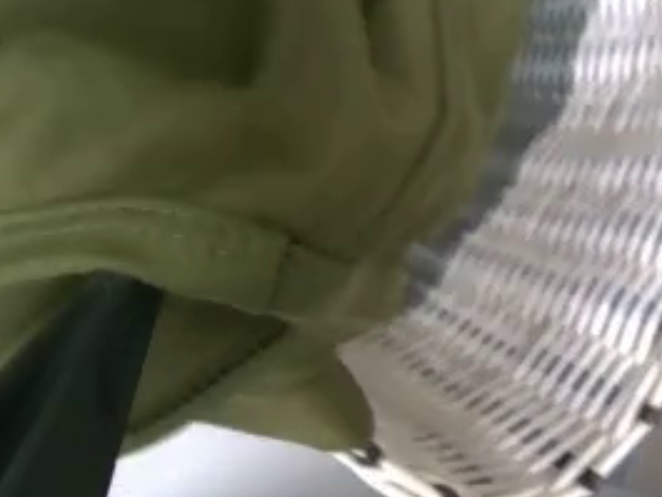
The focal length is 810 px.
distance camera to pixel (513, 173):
40.0 centimeters.
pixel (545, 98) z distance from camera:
40.9 centimeters.
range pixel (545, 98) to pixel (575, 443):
19.7 centimeters.
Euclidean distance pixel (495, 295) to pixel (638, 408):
10.0 centimeters.
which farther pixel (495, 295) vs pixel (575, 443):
Pixel (495, 295).
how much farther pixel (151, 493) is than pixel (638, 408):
36.9 centimeters.
